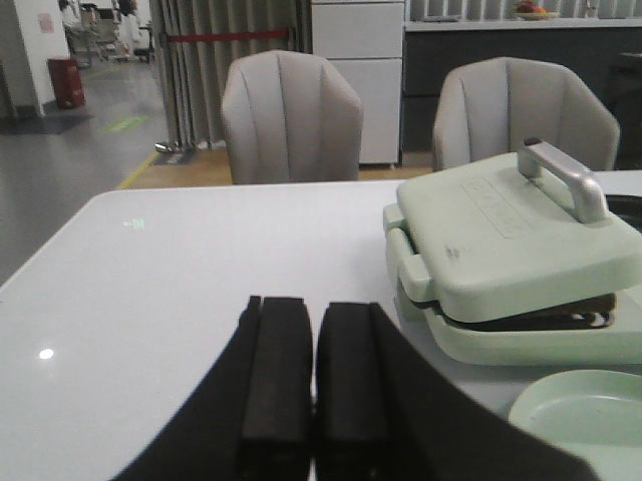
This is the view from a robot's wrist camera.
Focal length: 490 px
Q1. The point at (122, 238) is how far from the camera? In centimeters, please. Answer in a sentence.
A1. The distance from the camera to the point at (122, 238) is 70.8 cm.

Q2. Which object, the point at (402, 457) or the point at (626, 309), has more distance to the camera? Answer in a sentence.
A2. As for the point at (402, 457) and the point at (626, 309), the farther away is the point at (626, 309).

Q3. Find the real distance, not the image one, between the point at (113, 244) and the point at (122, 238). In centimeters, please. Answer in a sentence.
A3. The distance from the point at (113, 244) to the point at (122, 238) is 1.7 cm.

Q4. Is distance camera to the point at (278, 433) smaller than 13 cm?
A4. yep

